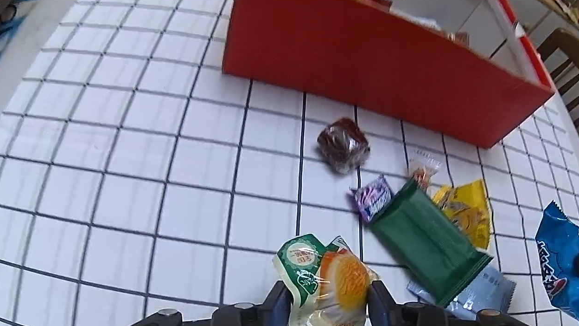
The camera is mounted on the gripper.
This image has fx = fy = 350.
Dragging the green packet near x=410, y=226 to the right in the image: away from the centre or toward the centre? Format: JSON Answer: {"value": "away from the centre"}
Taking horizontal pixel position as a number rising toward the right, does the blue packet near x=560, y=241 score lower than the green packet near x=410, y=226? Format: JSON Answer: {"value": "no"}
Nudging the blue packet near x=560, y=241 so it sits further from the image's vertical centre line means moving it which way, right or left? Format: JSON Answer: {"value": "right"}
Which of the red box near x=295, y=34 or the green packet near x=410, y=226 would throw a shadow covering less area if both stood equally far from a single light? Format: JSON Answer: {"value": "the green packet"}
